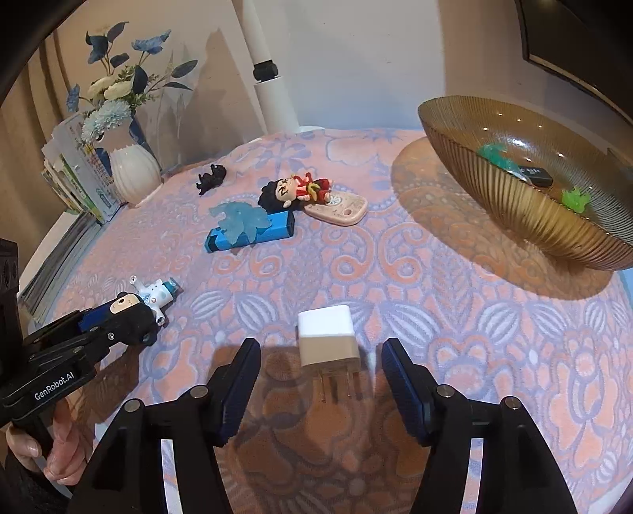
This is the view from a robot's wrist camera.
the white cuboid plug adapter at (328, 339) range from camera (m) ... 0.105
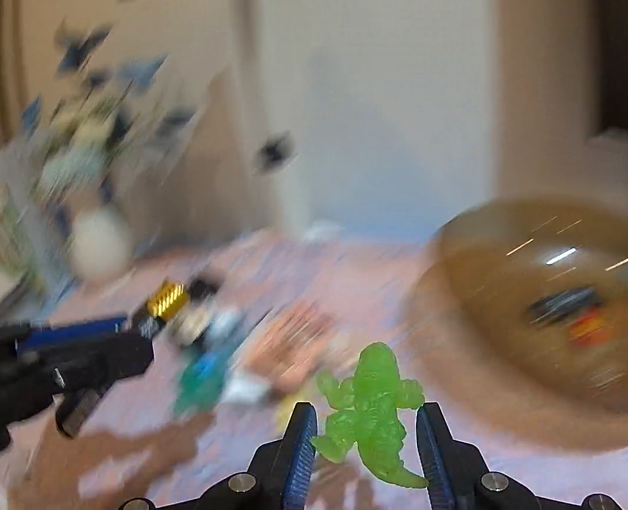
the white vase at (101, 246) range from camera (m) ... 0.450
